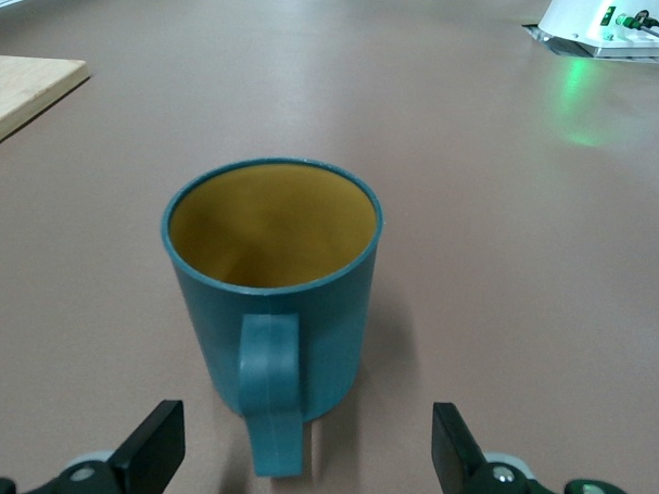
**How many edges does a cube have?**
Twelve edges

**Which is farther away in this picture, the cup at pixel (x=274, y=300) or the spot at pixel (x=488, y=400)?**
The spot at pixel (x=488, y=400).

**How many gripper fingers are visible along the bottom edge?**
There are two gripper fingers.

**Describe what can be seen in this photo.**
A blue mug with a yellow inside stands on a smooth, plain surface, with its handle facing the camera. Two black gripper fingers reach in at the bottom of the view. A pale wooden piece is partly visible at the upper left, and part of a white device with a green glow is at the upper right.

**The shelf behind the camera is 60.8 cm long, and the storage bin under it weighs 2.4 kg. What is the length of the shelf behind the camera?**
60.8 cm

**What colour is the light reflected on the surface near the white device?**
Green

